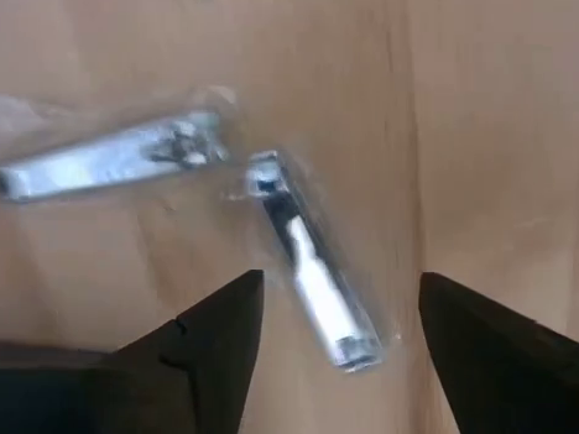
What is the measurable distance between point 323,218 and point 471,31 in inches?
2.64

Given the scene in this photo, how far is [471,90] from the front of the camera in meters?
0.110

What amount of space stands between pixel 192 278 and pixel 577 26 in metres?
0.137

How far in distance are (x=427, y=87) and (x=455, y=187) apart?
3.1 centimetres

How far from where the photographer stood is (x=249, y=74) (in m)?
0.116

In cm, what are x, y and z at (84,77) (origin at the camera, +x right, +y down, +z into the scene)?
(-6.1, -4.2, 12.3)

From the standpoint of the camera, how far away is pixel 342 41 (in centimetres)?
11.0

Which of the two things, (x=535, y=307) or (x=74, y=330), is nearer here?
(x=535, y=307)

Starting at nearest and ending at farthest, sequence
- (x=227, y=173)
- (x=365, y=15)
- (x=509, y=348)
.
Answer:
(x=509, y=348) → (x=365, y=15) → (x=227, y=173)

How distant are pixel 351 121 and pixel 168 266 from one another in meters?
0.079

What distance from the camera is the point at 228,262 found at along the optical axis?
13.9 centimetres

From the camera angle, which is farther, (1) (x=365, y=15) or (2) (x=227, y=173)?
(2) (x=227, y=173)

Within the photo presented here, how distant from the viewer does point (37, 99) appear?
0.127 metres

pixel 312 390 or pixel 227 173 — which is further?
pixel 312 390

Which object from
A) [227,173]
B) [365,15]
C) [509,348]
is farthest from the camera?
[227,173]

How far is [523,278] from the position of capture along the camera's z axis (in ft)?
0.418

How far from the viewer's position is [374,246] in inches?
5.12

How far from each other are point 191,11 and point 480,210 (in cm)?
10.2

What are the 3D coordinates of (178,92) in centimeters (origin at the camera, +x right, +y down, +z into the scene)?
(-3.2, -3.7, 12.0)

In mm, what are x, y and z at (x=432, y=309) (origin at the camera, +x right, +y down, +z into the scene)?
(34, 22, 95)

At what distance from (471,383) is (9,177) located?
14.8cm

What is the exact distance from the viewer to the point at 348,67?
0.112 meters

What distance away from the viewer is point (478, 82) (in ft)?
0.356
